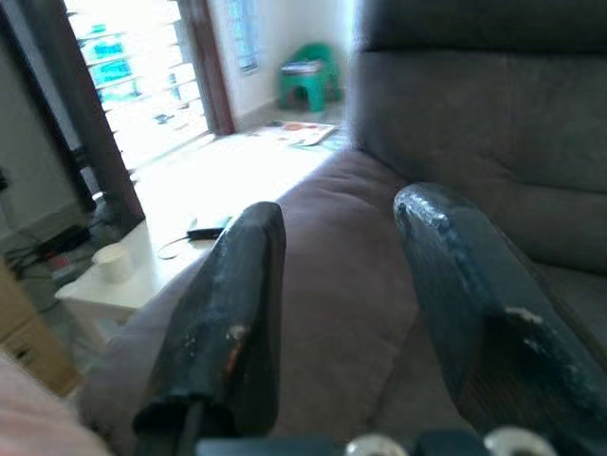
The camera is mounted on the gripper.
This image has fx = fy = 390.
> Is the surface at x=126, y=182 at less than 70 cm from the camera? Yes or no?
No
> I'd like to know which is nearer the camera: the surface at x=166, y=267 or the surface at x=298, y=392.
The surface at x=298, y=392, it seems.
> Let me know the depth of the surface at x=355, y=133. No need to be exact.
The surface at x=355, y=133 sits about 75 cm away.
